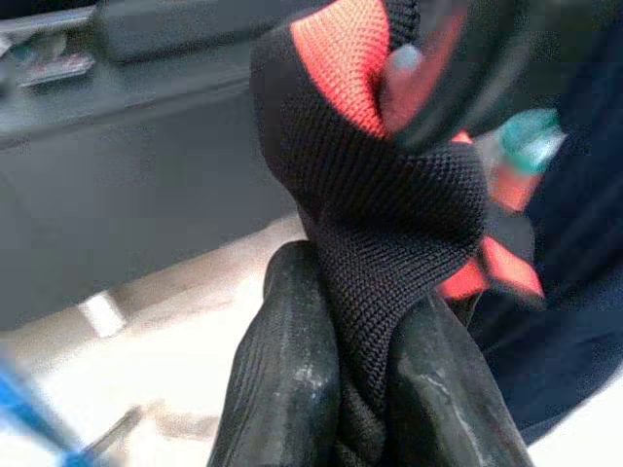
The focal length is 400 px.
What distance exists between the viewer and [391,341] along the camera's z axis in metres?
0.062

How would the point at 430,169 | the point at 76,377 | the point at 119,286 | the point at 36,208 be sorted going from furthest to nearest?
1. the point at 76,377
2. the point at 119,286
3. the point at 36,208
4. the point at 430,169

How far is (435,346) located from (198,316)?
1.012m

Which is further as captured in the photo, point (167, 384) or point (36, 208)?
point (167, 384)

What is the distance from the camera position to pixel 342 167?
0.062 metres

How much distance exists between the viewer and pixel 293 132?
64 mm

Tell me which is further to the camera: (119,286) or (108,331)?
(108,331)

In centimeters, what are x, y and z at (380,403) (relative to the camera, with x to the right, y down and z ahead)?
(1.0, 2.6, 6.0)

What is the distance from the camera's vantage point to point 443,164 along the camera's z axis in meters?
0.061

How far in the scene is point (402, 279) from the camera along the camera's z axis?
0.203 ft

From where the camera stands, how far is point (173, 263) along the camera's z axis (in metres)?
0.773

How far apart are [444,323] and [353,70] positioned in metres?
0.042

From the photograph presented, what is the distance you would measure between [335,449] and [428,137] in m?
0.051

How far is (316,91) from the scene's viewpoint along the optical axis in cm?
6.0

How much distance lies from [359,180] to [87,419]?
96.6 cm

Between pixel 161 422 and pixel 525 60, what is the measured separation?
0.919 meters

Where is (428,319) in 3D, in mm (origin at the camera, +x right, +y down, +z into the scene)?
(18, 14, 62)

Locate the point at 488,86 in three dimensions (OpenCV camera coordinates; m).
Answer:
(0.024, -0.020, 0.054)

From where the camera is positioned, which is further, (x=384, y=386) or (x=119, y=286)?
(x=119, y=286)

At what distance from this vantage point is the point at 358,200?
63 millimetres

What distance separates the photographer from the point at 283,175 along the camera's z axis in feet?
0.230

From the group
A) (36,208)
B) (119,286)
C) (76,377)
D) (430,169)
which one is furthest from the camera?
(76,377)
